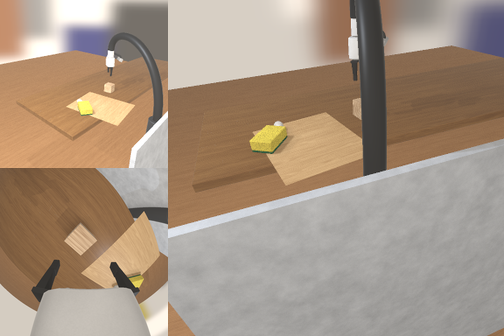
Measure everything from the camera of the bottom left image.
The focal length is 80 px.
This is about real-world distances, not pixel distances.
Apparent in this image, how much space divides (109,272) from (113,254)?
86 mm

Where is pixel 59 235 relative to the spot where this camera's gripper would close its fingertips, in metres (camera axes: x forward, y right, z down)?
(0.121, -0.082, -0.074)

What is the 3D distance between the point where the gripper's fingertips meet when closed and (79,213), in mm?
165

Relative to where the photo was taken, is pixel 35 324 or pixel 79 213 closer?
pixel 35 324

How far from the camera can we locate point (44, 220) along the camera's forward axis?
0.211 meters

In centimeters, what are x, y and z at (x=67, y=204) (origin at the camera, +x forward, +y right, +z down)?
(19.6, -4.9, -14.2)

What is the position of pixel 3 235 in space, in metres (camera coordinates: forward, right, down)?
(0.213, -0.379, -0.079)

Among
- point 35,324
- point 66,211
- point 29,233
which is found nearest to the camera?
point 35,324

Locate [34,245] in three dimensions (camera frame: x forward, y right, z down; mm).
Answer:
(245, -185, -26)

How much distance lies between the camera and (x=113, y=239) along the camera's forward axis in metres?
0.249

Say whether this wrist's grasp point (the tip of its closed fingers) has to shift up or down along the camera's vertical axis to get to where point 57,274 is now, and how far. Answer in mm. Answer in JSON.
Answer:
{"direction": "down", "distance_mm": 80}

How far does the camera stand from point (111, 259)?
0.921 feet

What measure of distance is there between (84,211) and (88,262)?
0.178 meters

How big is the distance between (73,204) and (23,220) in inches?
7.67

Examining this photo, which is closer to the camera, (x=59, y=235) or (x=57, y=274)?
(x=59, y=235)

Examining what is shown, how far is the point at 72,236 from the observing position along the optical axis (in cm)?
18.1

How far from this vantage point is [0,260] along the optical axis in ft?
4.305

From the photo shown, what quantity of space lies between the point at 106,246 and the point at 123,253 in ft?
0.260

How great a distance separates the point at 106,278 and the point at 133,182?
0.630 m

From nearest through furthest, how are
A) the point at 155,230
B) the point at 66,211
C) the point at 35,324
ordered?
the point at 35,324
the point at 66,211
the point at 155,230

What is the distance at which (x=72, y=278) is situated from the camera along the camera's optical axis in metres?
0.317

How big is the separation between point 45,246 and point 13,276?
255.2cm

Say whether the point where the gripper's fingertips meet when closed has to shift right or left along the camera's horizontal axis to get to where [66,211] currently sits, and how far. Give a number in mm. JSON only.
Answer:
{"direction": "left", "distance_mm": 55}

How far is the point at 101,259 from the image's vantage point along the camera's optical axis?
0.279 meters

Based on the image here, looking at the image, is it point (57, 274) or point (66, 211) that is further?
point (57, 274)

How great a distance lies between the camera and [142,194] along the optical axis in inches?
11.90

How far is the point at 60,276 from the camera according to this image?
1.020ft
